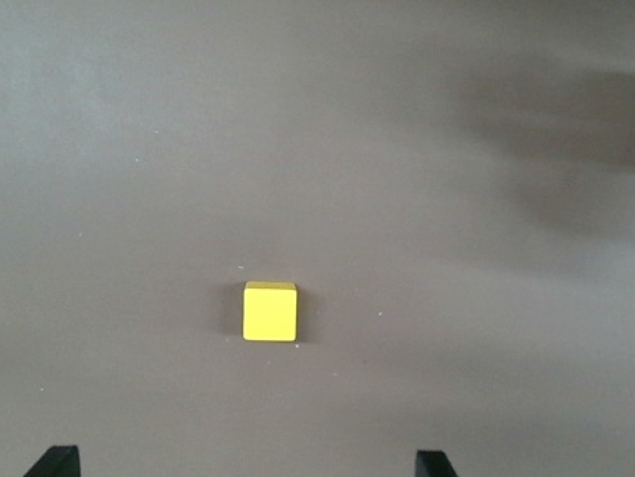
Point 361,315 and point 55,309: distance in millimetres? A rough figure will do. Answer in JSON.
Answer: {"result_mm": 317}
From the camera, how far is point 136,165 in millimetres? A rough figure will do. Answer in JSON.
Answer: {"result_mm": 568}
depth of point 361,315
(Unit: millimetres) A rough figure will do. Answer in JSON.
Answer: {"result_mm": 591}
